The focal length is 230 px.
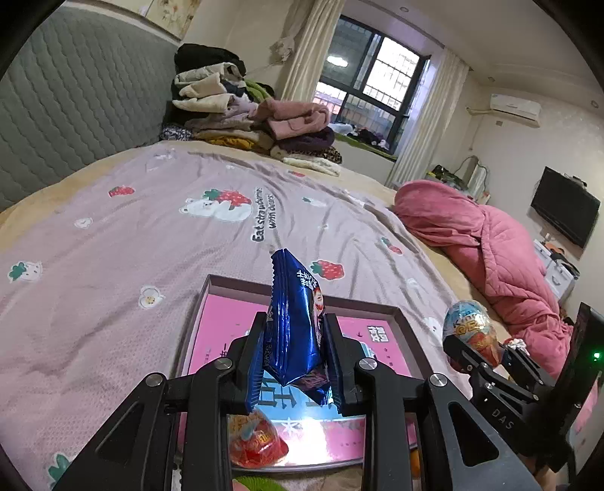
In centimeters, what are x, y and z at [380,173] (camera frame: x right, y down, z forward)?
(108.9, -114.1, 281.7)

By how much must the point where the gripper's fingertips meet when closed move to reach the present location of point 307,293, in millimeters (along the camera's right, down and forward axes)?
(5, -19, -22)

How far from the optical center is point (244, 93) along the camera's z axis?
1.110m

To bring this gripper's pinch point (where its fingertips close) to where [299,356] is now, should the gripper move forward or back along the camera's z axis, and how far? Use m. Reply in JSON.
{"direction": "back", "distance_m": 0.039}

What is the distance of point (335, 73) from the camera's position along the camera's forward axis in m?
2.512

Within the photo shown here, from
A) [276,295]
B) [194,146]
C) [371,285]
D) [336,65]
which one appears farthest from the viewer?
[336,65]

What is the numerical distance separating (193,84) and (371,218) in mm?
1086

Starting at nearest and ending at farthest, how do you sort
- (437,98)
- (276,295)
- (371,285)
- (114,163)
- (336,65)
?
(276,295) → (371,285) → (114,163) → (437,98) → (336,65)

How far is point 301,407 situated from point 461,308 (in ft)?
0.607

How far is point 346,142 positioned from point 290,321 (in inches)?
115.42

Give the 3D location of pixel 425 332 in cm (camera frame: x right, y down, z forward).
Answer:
(23.3, 13.5, 36.7)

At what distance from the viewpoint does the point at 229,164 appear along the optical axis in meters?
0.741

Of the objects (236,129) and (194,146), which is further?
(236,129)

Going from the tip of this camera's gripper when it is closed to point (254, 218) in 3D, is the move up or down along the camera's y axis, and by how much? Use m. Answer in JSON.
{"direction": "up", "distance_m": 0.122}

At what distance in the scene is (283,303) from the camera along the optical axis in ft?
0.348

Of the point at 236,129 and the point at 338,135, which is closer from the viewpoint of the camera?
the point at 236,129

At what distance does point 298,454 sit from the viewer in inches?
6.28

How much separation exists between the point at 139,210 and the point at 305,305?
1.407 feet

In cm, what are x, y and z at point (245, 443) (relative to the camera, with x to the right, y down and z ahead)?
(-3.7, 13.0, 12.3)

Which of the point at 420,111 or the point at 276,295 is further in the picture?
the point at 420,111

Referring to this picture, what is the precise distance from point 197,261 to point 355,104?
11.533 feet

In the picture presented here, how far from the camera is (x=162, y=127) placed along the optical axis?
3.026 ft

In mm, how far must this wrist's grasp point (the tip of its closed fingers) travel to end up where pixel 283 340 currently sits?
35

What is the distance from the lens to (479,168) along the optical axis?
2215 millimetres

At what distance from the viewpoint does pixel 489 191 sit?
204.5cm

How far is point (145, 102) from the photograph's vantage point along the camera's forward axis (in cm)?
69.5

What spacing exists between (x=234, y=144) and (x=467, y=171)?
3.315 meters
